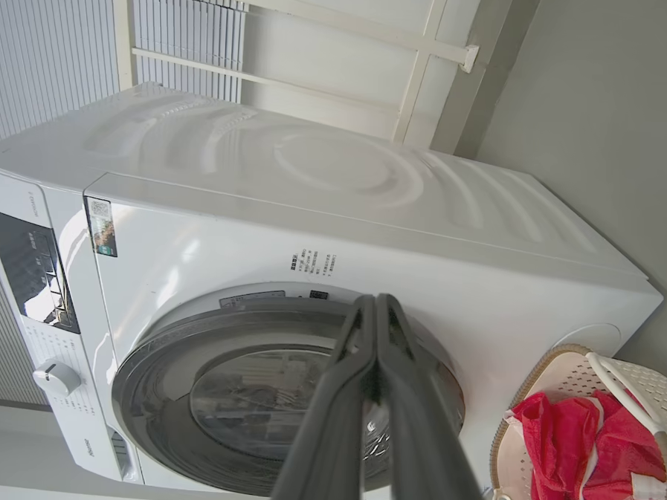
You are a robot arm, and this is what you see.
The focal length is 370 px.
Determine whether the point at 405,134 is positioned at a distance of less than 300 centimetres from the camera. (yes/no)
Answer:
Yes
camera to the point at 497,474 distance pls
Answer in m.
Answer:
0.530 metres
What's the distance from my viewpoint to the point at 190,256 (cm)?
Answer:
40.2 centimetres
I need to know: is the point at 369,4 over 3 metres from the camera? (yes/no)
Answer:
No
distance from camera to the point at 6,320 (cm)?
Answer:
161.8 centimetres
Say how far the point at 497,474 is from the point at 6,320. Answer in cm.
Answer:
196.0 centimetres
